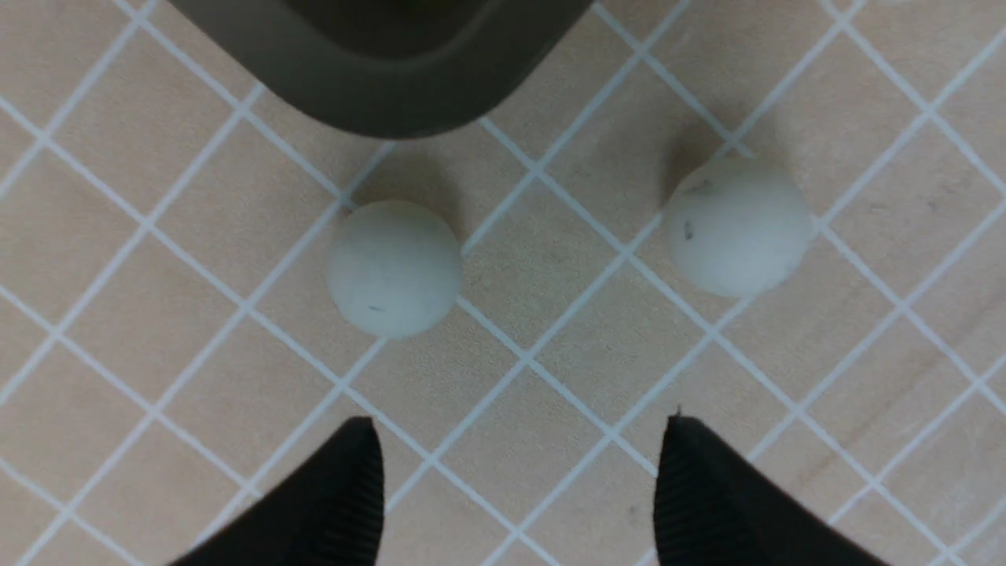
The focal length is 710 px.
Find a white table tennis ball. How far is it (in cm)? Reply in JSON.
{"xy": [393, 270], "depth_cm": 19.0}
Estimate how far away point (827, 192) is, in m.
0.224
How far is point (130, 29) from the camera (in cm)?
21.1
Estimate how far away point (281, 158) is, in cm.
21.8
